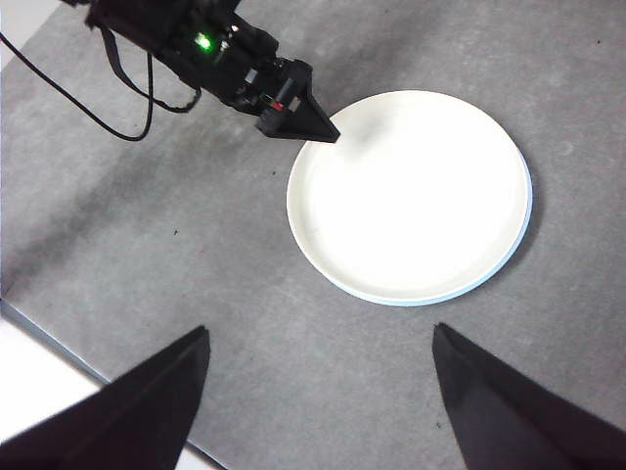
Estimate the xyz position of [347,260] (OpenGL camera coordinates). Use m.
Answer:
(0.024, -0.024, -0.391)

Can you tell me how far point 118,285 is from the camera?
1.501 ft

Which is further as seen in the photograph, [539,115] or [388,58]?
[388,58]

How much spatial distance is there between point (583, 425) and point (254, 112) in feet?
1.121

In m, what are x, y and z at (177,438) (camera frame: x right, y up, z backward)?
(-0.033, -0.047, -0.102)

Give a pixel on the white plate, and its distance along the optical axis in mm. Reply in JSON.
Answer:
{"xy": [411, 197], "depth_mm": 402}

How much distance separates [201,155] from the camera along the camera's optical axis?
501 millimetres

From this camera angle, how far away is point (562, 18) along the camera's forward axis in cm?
44.7

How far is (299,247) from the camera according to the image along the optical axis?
0.391 metres

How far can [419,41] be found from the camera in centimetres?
48.6

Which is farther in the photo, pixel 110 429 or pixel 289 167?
pixel 289 167

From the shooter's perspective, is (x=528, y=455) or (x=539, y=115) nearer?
(x=528, y=455)

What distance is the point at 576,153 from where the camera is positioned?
384mm

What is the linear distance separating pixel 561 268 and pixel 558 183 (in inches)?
3.04

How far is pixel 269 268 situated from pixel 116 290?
0.547 feet

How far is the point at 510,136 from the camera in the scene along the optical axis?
40.8 centimetres

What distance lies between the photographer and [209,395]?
0.382m

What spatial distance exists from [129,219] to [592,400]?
459 mm
